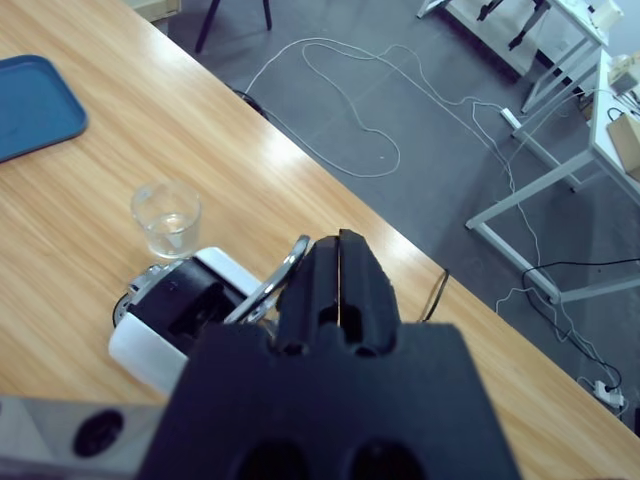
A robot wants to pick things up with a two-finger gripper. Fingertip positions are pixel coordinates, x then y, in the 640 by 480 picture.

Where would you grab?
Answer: [[126, 218], [205, 215]]

